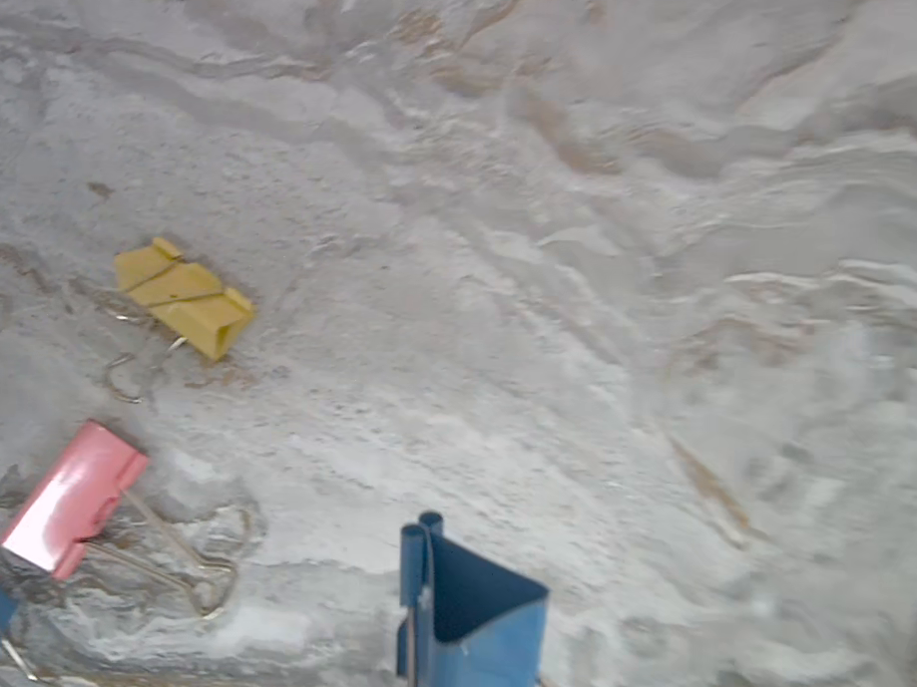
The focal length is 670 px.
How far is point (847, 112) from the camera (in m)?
0.319
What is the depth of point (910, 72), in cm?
32.8
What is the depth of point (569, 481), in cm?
26.8
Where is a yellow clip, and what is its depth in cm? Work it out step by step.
Position in the image: (175, 286)
Edges: (128, 251), (236, 334)
Size in the image = sqrt((236 - 128)^2 + (334 - 251)^2) = 136 px
True size ≈ 5.1 cm
Distance = focal length * true size / size in the image = 670 * 5.1 / 136 = 25.1 cm
